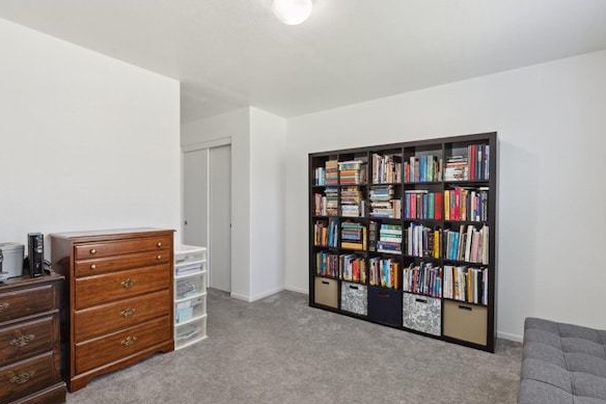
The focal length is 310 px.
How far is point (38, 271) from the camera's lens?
192 centimetres

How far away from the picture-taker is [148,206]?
2883mm

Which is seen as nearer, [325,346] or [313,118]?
[325,346]

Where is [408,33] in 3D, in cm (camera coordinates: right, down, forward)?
(75, -121, 225)

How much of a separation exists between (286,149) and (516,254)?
2.95m

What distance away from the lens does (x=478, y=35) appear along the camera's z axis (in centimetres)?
229

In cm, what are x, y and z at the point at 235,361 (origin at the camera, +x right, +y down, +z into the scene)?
(-53, 124, 245)

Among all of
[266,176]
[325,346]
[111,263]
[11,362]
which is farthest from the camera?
[266,176]

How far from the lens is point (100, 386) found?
210 cm

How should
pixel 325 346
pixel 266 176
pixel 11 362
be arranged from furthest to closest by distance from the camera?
pixel 266 176, pixel 325 346, pixel 11 362

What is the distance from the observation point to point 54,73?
90.5 inches

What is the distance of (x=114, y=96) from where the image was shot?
8.66 ft

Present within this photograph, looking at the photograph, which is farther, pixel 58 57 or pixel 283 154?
pixel 283 154

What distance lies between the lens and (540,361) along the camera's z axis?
5.22ft

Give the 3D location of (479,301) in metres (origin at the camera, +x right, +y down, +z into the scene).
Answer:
(1.49, 0.84, 2.71)

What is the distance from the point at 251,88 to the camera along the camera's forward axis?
10.9 ft

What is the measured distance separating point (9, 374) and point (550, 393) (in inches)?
106

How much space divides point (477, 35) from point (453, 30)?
22cm

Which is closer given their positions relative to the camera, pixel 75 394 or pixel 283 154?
pixel 75 394

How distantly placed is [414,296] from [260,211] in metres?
2.07

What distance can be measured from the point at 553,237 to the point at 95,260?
3.61 m

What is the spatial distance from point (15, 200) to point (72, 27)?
128cm

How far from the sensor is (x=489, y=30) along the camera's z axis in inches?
87.2
